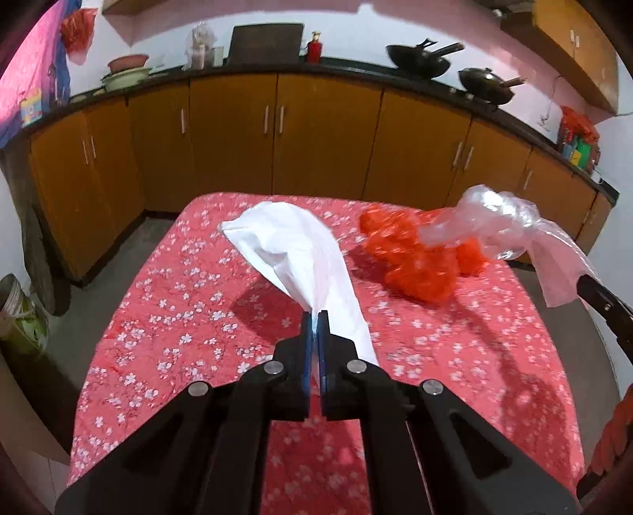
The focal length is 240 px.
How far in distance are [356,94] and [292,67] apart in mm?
251

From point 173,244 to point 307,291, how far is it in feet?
0.801

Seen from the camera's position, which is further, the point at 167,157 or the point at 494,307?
the point at 167,157

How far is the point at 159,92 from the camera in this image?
2.309ft

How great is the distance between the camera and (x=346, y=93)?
721 millimetres

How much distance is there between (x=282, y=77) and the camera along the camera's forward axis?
694 mm

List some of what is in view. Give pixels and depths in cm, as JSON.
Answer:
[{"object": "floral tablecloth", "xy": [166, 324], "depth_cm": 19.5}, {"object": "white plastic bag", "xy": [292, 253], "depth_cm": 13.0}]

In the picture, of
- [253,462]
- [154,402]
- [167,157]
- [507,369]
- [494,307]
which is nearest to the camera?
[253,462]

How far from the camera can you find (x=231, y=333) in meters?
0.201

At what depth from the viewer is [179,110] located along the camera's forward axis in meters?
0.768

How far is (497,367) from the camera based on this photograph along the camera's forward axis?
0.611ft

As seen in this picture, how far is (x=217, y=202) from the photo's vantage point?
0.359m

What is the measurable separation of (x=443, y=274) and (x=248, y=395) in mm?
215

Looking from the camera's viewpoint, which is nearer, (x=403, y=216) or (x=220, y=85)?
(x=403, y=216)

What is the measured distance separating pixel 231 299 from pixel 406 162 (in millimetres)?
877

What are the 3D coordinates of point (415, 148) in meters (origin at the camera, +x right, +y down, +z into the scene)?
(0.386, -0.421, 0.823)

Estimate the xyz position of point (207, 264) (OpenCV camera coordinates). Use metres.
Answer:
(-0.126, 0.008, 0.263)

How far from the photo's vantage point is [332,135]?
2.723ft
